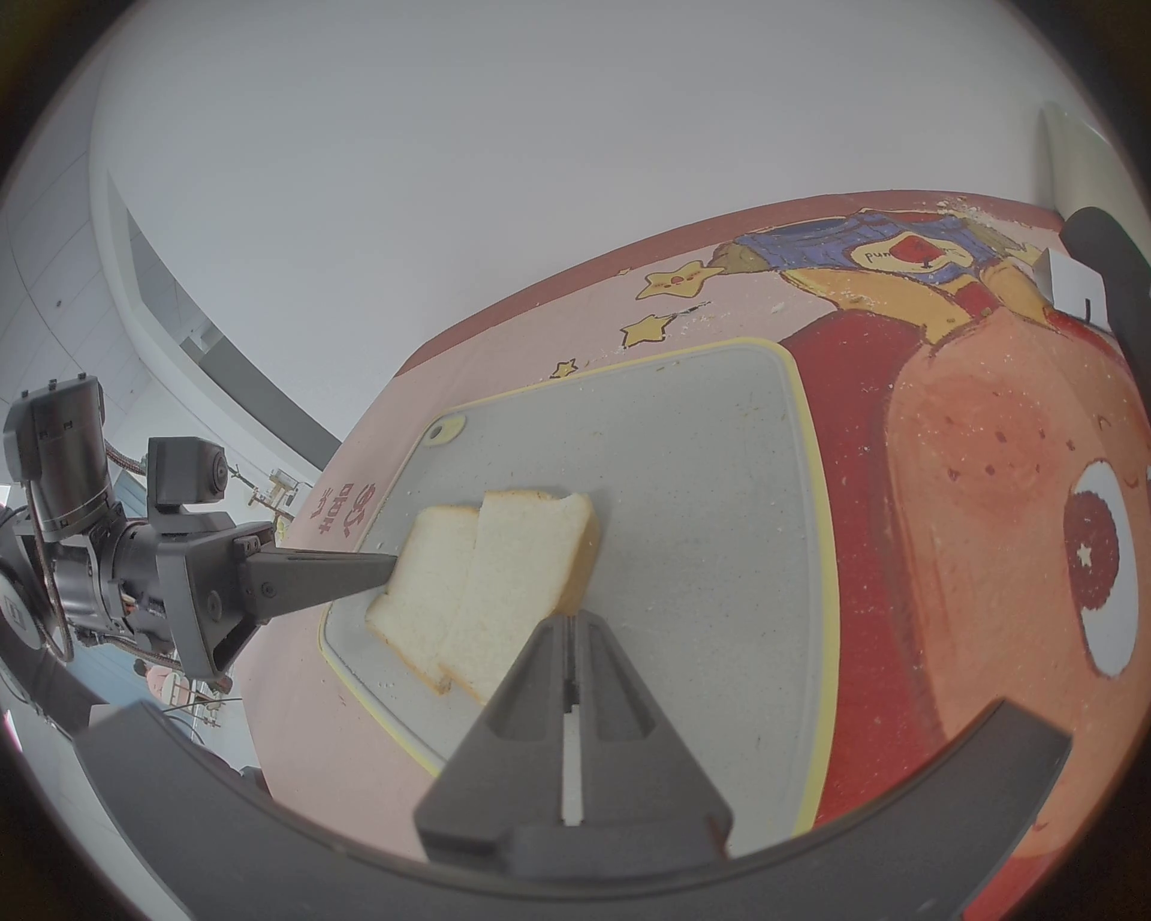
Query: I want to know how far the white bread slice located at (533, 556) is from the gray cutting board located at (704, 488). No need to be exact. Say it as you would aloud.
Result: Six centimetres.
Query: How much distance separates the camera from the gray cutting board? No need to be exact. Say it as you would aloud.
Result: Ten centimetres.
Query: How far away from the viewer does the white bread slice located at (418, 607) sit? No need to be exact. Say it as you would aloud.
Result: Eleven centimetres.
